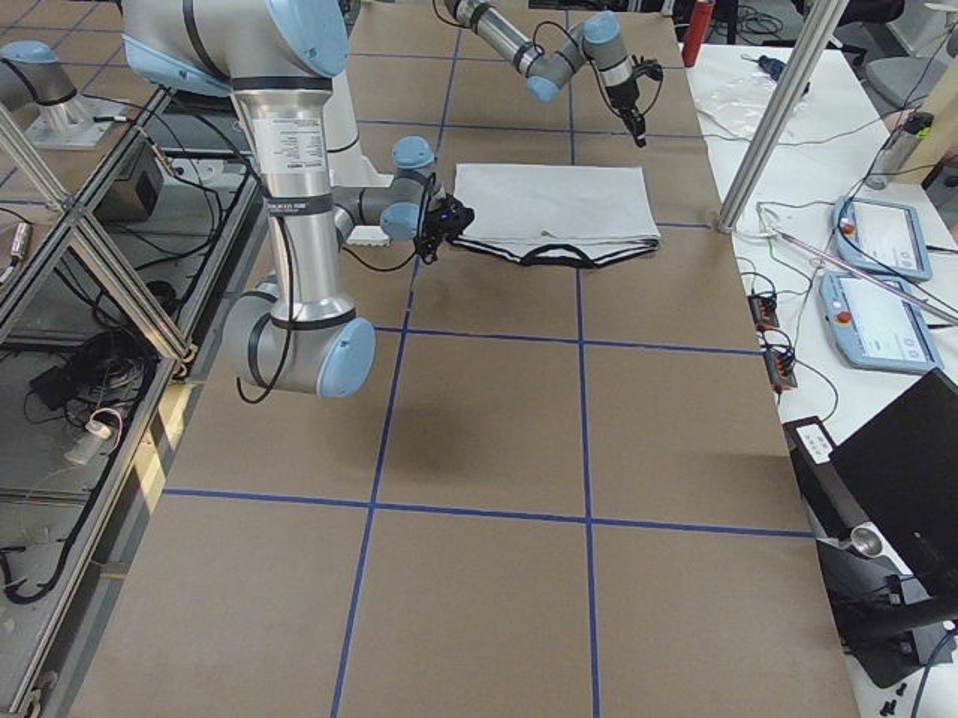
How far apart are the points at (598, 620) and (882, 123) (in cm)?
197.4
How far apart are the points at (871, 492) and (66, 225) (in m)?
1.99
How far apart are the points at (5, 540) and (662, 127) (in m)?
2.39
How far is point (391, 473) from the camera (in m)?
1.06
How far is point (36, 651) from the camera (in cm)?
152.0
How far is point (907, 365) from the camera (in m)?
1.30
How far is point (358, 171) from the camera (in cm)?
134.9
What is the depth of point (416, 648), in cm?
89.0
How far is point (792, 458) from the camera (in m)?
1.08
